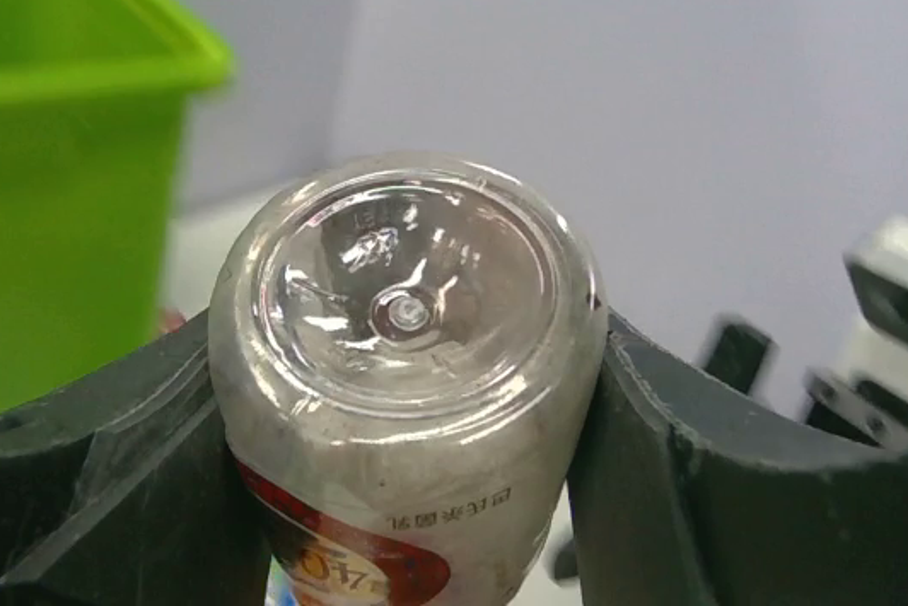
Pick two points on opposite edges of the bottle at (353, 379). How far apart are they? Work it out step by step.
Physical size ≈ 4.9 cm
Opposite edges: (214, 379), (594, 379)
Size in the image = 594 − 214 = 380 px
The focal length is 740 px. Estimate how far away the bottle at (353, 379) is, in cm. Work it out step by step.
Depth = focal length × physical size ÷ size in the image = 740 × 4.9 ÷ 380 = 9.5 cm
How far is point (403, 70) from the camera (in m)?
0.97
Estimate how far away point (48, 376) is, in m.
0.51
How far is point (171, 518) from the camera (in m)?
0.08
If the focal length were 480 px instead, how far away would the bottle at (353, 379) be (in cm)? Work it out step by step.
Depth = focal length × physical size ÷ size in the image = 480 × 4.9 ÷ 380 = 6.2 cm
